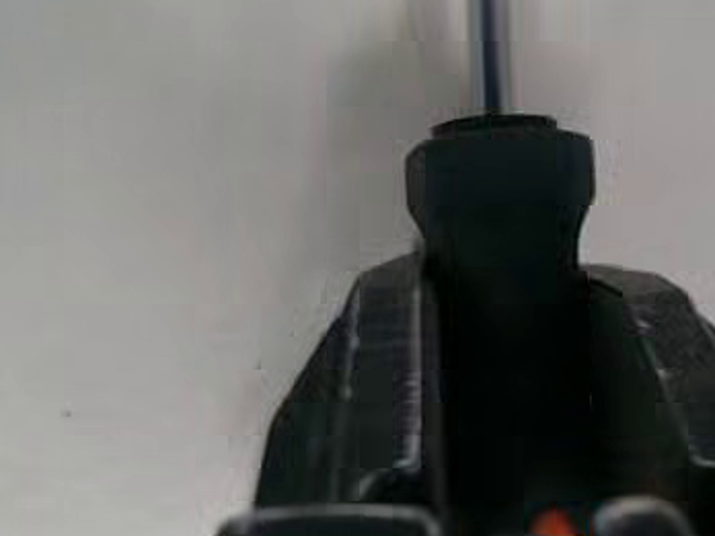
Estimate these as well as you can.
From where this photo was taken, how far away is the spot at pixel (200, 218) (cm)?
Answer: 10.9 centimetres
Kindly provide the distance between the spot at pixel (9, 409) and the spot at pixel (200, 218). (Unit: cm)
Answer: 3.5 centimetres
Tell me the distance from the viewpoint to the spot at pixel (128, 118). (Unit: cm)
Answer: 10.7 centimetres
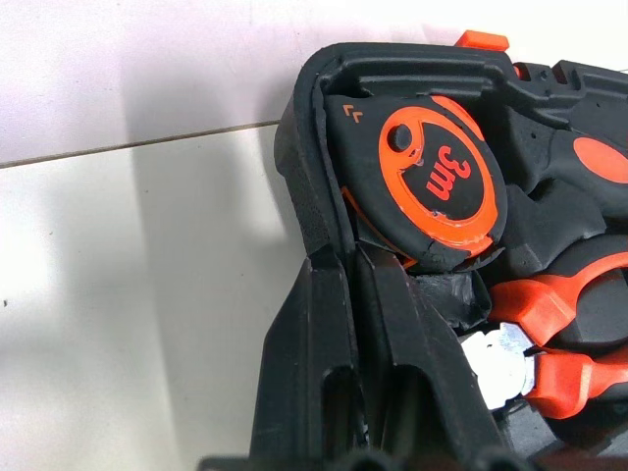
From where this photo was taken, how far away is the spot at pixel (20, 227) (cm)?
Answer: 10.2 centimetres
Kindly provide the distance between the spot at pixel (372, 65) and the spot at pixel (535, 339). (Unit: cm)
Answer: 8.8 centimetres
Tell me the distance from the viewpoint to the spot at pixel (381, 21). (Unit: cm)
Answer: 16.6 centimetres
